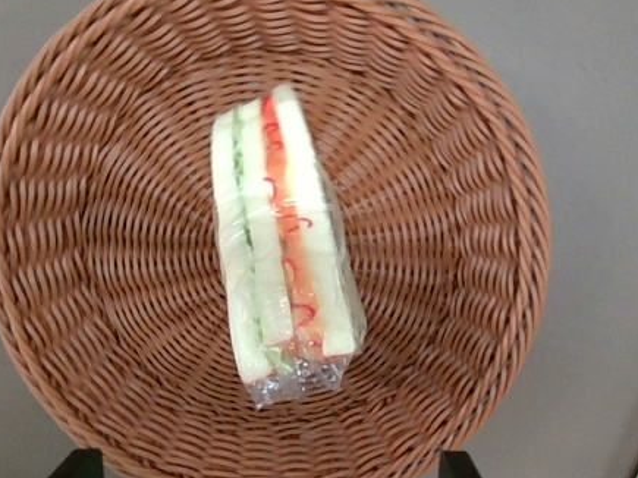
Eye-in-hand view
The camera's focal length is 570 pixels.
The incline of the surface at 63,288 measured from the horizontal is 59°.
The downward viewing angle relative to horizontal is 81°.
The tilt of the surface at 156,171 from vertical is 77°.
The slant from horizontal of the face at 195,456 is 52°.
